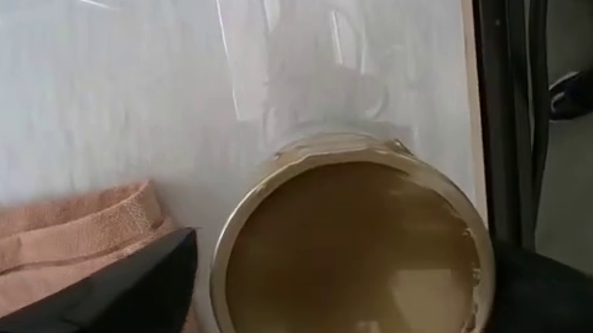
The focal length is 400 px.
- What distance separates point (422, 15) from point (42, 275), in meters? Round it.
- 0.21 m.
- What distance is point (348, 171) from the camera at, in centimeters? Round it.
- 8 cm.
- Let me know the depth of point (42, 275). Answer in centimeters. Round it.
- 18 cm.
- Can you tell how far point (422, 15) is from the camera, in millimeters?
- 181 mm.
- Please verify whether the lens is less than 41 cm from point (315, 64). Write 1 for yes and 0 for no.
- 1
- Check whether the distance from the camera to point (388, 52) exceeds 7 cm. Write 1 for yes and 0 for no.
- 1
